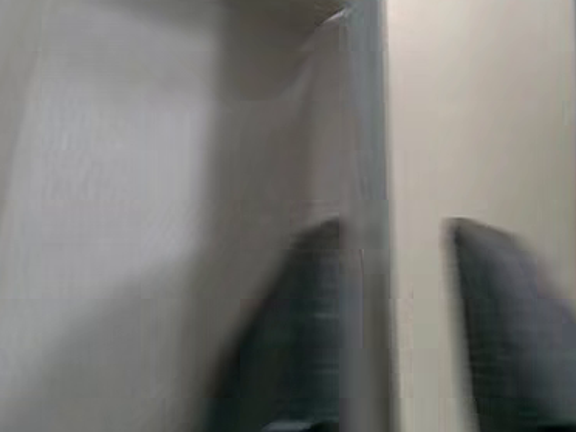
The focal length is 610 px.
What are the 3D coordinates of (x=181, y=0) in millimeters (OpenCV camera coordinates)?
(-22, -45, 126)

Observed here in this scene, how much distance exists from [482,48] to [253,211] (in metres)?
0.080

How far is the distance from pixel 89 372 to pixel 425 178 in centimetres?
8.0

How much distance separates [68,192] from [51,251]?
0.43 inches

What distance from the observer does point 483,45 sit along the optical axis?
0.506 feet

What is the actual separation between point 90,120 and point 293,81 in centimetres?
4.3

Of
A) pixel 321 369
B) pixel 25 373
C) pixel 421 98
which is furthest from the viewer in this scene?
pixel 421 98

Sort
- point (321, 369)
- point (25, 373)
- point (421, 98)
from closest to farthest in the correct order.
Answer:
1. point (321, 369)
2. point (25, 373)
3. point (421, 98)

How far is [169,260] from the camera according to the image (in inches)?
4.26

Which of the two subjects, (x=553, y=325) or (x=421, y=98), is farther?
(x=421, y=98)

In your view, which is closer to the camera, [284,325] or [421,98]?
[284,325]

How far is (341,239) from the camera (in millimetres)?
91

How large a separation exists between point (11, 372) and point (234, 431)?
0.051 meters

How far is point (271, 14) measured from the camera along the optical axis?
0.136 metres

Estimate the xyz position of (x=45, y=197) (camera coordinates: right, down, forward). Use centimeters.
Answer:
(-4.2, -0.3, 11.0)

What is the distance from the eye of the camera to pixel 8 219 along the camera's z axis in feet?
0.353

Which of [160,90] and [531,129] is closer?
[160,90]

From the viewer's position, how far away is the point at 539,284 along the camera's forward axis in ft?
0.250

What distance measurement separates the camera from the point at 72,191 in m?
0.110

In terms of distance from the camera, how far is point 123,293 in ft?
0.339

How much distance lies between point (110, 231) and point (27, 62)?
38 mm

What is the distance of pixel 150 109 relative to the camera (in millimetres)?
117

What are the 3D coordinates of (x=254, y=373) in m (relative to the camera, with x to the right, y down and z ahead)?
(-0.004, 0.018, 0.070)
